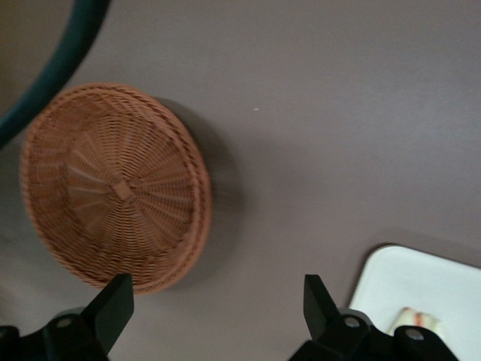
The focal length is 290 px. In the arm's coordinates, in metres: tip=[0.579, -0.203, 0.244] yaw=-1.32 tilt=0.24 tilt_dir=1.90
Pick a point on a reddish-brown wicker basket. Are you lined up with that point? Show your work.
Reddish-brown wicker basket: at (116, 184)
Spot straight below the gripper: (275, 190)
Offset right in the picture ≈ -0.234 m
Offset up in the picture ≈ 0.004 m
Picture right, in the arm's axes = (cos(yaw), sin(yaw)) = (cos(-1.32), sin(-1.32)) = (0.248, -0.969)
Picture up, in the arm's axes = (-sin(yaw), cos(yaw)) = (0.969, 0.248)
Move = offset right × picture right + offset up × picture up = -0.234 × (0.248, -0.969) + 0.004 × (0.969, 0.248) = (-0.054, 0.228) m
New position = tip + move = (0.579, -0.203) + (-0.054, 0.228) = (0.525, 0.025) m
Length of the move = √((-0.054)² + 0.228²) = 0.234 m
Lined up (within 0.02 m)? 0.234 ≥ 0.02, so no
